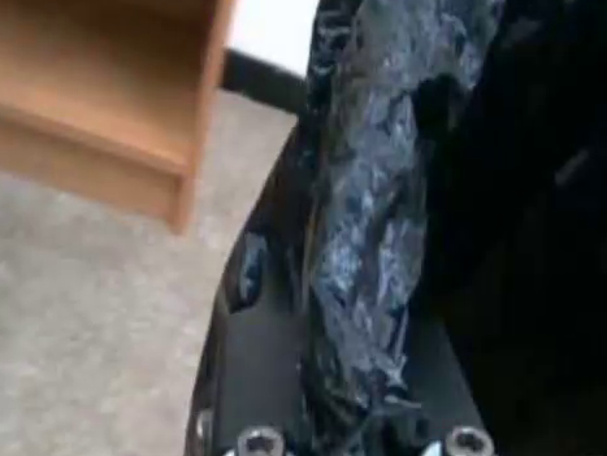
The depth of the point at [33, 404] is 19.1 inches.
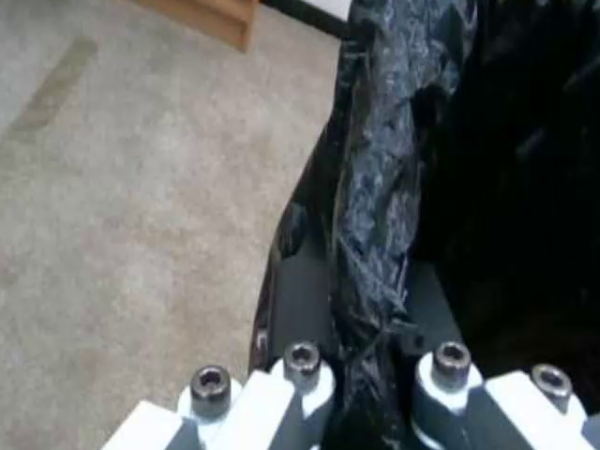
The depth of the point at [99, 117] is 28.9 inches.
